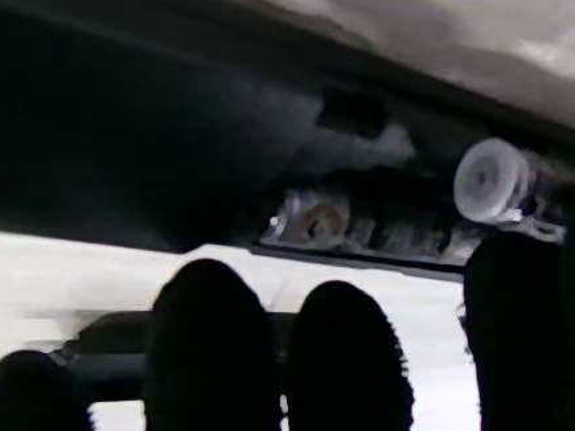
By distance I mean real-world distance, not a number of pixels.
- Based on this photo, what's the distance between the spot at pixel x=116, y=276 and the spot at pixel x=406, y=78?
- approx. 7.4 centimeters
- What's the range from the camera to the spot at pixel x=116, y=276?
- approx. 13.8 centimeters
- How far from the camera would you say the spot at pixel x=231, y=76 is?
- approx. 7.7 centimeters
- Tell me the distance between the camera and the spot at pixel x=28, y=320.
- approx. 15.1 centimeters
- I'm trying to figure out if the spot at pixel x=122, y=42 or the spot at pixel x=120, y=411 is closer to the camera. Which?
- the spot at pixel x=122, y=42
